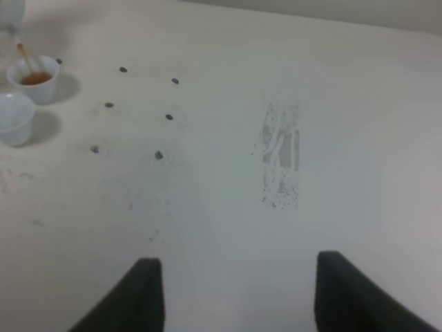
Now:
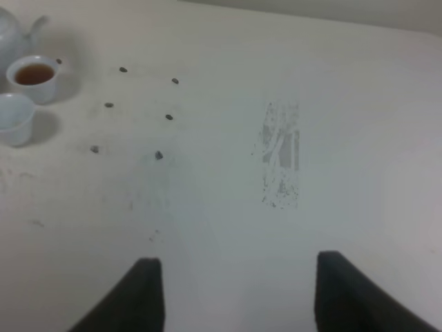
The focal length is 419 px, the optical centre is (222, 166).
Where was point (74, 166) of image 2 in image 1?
[74, 166]
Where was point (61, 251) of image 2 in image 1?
[61, 251]
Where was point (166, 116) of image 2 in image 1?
[166, 116]
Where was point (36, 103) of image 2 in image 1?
[36, 103]
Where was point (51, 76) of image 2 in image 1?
[51, 76]
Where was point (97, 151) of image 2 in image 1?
[97, 151]
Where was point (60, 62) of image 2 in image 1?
[60, 62]
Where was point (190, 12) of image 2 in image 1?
[190, 11]
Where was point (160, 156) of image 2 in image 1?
[160, 156]
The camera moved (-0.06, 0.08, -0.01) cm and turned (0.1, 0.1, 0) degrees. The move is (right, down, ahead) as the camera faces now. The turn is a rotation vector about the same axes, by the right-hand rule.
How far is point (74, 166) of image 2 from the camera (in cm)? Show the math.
Match in image 1: (74, 166)
Lens distortion: small
With the camera's turn undone = (74, 166) rotated by (-0.1, -0.1, 0) degrees = (73, 167)
Shift in x = 73 - 74 = -1 px, too small to triangulate
Estimated depth ~ 45.5 cm
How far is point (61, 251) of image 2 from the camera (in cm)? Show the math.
Match in image 1: (61, 251)
Lens distortion: small
With the camera's turn undone = (61, 251) rotated by (-0.1, -0.1, 0) degrees = (60, 252)
Shift in x = 60 - 61 = -1 px, too small to triangulate
Estimated depth ~ 39.1 cm
